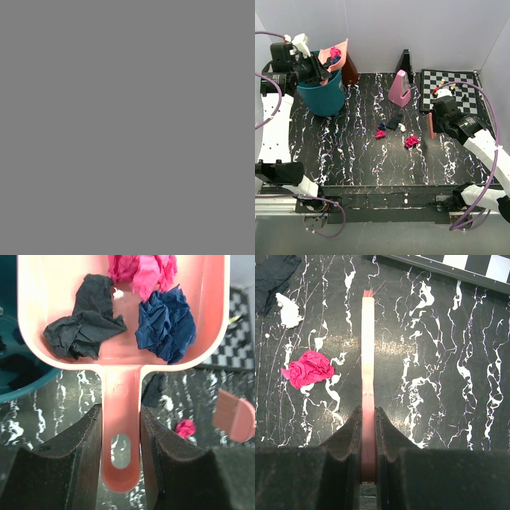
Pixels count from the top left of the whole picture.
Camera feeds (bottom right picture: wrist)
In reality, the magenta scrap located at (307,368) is 0.04 meters wide.
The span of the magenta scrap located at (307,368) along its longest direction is 0.06 meters.
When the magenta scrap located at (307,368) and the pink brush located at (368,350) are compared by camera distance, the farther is the magenta scrap.
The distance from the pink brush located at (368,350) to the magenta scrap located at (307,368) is 0.18 meters.
